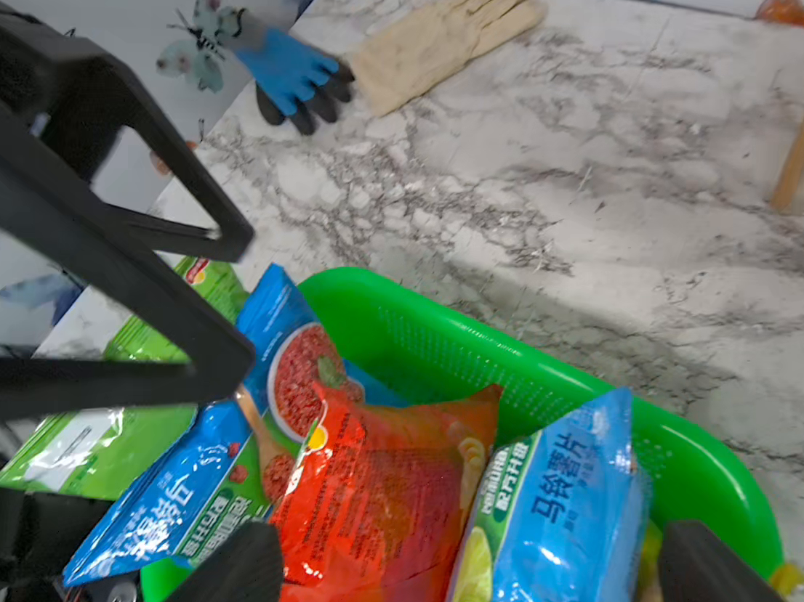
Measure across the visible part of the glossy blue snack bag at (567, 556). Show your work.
Actual size ~ 7.1 cm
Edges: (464, 539), (636, 568)
Size in pixels = sqrt((636 - 464)**2 + (568 - 539)**2) = 174 px
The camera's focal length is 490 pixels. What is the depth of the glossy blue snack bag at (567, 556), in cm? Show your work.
Depth = focal length * actual size / size in pixels = 490 * 7.1 / 174 = 20.0 cm
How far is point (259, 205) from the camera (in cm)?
59.4
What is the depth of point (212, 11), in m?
0.69
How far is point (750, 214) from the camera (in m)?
0.43
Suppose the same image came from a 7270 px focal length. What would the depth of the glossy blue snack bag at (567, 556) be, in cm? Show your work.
Depth = focal length * actual size / size in pixels = 7270 * 7.1 / 174 = 296.6 cm
